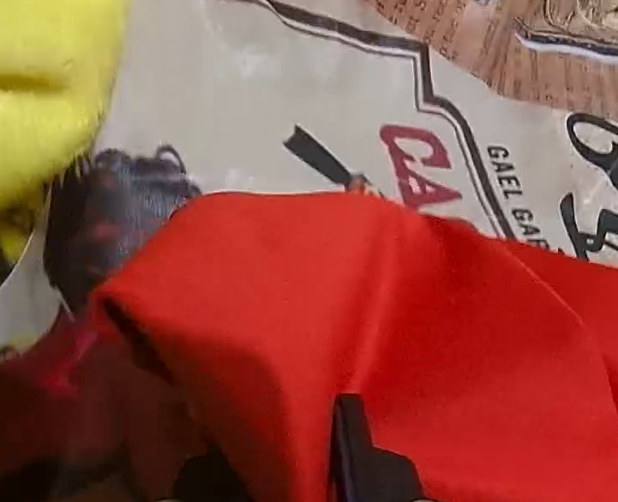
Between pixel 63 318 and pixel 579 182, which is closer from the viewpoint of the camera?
pixel 63 318

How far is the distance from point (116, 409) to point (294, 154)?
110 mm

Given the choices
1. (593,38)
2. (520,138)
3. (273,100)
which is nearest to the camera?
(273,100)

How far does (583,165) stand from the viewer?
0.847 ft

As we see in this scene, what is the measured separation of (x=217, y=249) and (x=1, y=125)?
0.049m

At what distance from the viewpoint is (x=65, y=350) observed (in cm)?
12.8

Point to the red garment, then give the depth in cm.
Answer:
(554, 381), 11.9 cm

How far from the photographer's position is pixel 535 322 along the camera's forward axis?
0.416 feet

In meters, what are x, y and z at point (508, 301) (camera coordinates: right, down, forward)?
(0.052, 0.013, 0.131)

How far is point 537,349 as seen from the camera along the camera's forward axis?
0.405 feet

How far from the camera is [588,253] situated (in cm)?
23.6

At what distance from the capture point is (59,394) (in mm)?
122

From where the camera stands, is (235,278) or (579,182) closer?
(235,278)

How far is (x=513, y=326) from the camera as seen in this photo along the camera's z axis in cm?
12.7

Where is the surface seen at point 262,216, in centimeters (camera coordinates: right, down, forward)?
(-1.1, -0.8, 12.1)

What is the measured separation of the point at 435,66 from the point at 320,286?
0.190 m

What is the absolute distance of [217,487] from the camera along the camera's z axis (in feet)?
0.270

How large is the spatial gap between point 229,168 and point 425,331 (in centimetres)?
8.8
